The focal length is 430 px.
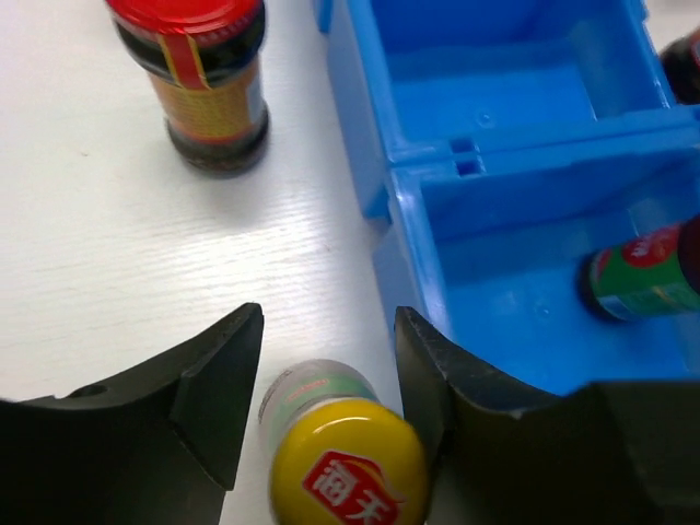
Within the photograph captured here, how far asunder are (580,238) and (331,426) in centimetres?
29.7

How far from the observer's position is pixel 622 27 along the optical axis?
30.8 cm

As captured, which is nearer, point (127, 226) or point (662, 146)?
point (662, 146)

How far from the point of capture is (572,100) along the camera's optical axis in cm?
34.3

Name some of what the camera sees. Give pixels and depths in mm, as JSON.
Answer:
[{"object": "loose yellow-capped bottle", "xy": [348, 466], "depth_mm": 82}]

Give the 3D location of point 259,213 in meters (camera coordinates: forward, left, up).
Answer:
(0.289, 0.055, 0.035)

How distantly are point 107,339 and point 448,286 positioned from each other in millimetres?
220

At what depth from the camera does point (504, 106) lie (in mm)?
333

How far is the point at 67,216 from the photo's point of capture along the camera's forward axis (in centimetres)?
27.1

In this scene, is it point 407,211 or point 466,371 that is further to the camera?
point 407,211

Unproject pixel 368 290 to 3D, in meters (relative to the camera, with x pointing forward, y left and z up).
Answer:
(0.288, -0.018, -0.016)

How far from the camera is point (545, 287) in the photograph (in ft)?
0.997

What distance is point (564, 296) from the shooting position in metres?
0.304

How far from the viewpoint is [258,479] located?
25.4cm

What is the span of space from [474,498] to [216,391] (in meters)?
0.060

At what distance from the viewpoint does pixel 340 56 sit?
0.270 meters

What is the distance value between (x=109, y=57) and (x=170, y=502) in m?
0.320

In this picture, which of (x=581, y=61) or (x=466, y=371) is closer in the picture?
(x=466, y=371)
